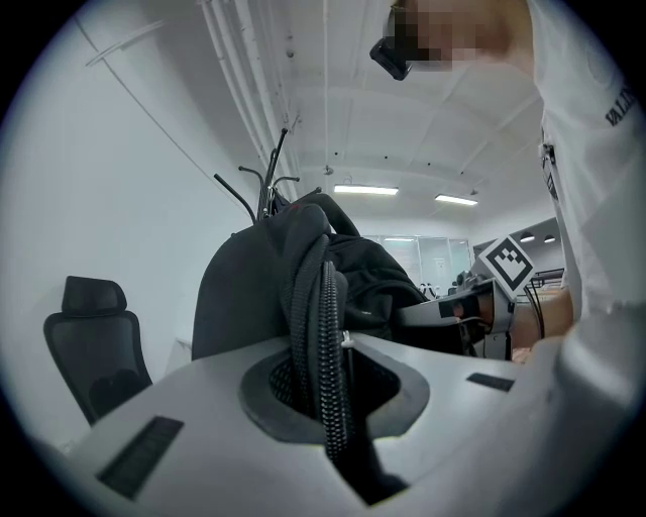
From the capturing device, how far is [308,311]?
88 mm

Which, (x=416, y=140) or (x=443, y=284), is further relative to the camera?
(x=443, y=284)

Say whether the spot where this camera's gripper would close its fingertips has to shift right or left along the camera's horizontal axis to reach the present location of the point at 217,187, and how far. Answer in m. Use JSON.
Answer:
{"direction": "left", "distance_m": 1.217}

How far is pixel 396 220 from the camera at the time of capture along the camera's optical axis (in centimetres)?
387.3

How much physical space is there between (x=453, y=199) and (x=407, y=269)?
2.065 metres

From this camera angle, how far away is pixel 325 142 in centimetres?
253.2

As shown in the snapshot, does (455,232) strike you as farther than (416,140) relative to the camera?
Yes

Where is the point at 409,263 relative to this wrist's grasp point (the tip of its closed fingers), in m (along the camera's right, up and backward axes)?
(2.255, -0.103, -3.634)

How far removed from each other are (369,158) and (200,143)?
2.988m

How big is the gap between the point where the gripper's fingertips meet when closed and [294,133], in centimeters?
323.4

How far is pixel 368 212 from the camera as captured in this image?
3.975 m

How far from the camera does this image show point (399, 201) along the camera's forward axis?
3928mm

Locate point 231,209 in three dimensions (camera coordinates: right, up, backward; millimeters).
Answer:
(-1192, 616, -1743)

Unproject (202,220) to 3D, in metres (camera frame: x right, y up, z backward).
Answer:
(-1.225, 0.369, -1.274)

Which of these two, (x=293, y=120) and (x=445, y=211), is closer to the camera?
(x=293, y=120)

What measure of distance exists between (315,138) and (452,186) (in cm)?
373.7

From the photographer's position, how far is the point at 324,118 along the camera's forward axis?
2046mm

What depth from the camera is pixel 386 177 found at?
327.0 centimetres

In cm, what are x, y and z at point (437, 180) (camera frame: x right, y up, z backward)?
(288.5, 196.3, -311.0)

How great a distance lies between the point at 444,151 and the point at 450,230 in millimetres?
2270

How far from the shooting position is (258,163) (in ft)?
6.408

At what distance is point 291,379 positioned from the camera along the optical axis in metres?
0.074

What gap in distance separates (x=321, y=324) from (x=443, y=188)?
4970 mm

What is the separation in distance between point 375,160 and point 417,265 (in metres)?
2.815

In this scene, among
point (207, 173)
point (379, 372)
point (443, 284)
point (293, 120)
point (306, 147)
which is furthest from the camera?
point (443, 284)

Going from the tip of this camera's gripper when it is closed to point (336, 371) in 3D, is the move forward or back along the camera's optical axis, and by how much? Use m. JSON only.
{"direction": "back", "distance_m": 0.042}

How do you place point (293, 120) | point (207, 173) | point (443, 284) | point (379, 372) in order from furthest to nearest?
point (443, 284) → point (293, 120) → point (207, 173) → point (379, 372)
